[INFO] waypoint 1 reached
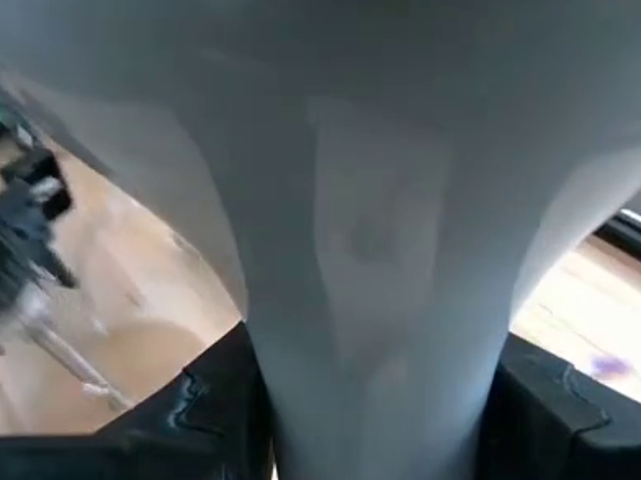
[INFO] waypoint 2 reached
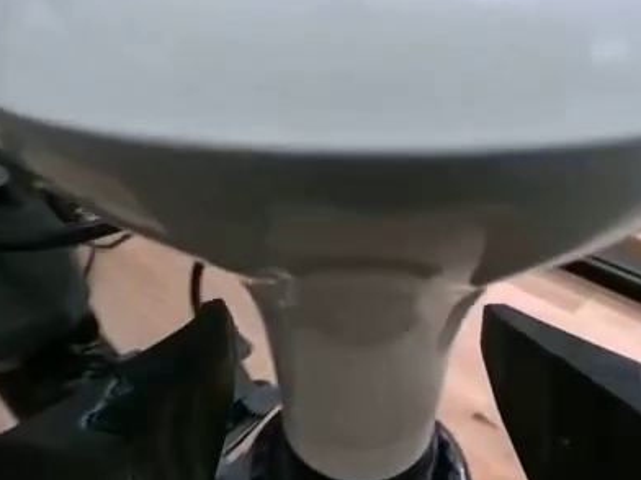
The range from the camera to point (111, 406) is 6.4 cm.
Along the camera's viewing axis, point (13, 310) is 20.7 cm out.
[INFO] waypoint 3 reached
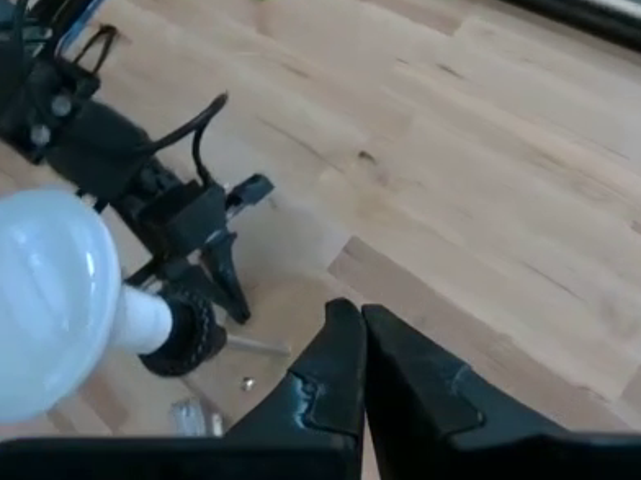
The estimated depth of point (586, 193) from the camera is 44.7 cm.
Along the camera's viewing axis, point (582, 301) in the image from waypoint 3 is 42.5 cm out.
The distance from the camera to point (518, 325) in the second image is 9.3 cm.
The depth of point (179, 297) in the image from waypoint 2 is 49.0 cm.
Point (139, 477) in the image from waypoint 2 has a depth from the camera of 6.0 cm.
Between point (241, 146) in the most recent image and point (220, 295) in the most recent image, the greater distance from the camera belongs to point (241, 146) in the most recent image.
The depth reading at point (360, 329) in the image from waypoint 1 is 6.2 cm.
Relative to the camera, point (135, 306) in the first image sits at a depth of 46.5 cm.
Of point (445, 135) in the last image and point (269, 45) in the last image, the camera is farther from point (269, 45) in the last image.
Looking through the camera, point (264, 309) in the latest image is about 51.7 cm away.
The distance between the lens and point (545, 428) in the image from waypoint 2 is 8.3 cm.
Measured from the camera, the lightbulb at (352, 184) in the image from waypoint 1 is 5.2 cm away.
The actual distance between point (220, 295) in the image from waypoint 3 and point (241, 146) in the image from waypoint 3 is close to 18.6 cm.
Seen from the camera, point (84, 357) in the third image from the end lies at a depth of 43.9 cm.
